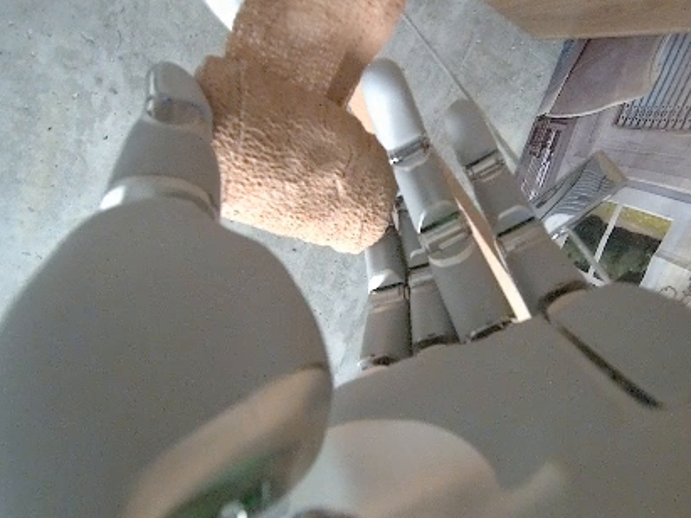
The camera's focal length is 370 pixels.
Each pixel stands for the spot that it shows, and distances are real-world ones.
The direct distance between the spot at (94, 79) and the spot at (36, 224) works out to 27.6 cm.
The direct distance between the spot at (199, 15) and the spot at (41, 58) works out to 25.6 cm.
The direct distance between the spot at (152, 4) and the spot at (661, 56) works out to 86.0 cm.
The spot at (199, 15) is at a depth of 68.4 cm.
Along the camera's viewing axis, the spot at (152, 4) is 66.3 cm out.
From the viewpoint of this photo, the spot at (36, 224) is 76.3 cm away.
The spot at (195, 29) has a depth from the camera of 69.1 cm.
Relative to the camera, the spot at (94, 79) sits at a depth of 69.1 cm.
